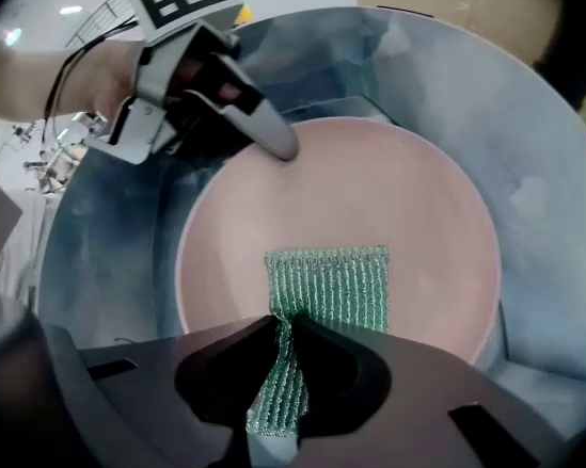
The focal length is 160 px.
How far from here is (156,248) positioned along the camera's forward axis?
15.5 centimetres

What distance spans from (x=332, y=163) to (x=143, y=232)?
8.86 inches

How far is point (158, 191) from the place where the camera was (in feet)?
0.602

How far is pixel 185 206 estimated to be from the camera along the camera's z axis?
169mm

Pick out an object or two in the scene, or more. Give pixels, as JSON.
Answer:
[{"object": "rectangular green mesh scrubber", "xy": [336, 283]}]

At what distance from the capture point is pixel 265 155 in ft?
0.460

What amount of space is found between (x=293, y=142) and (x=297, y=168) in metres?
0.025

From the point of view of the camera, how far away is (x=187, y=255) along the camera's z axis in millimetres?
109

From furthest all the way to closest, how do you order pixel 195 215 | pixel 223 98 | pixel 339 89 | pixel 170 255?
pixel 339 89 > pixel 170 255 > pixel 195 215 > pixel 223 98

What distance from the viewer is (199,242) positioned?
0.117m

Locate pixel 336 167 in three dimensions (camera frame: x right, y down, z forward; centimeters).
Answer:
(4.1, -6.2, 14.3)

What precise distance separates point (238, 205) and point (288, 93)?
0.176 m

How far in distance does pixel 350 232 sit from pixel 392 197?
0.171 feet

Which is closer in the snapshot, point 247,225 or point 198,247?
point 198,247

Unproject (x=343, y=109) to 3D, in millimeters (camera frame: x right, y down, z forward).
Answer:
(71, -179, 191)

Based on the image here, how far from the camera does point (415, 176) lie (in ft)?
0.402

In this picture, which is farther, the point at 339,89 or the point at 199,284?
the point at 339,89

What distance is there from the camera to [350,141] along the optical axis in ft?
0.452
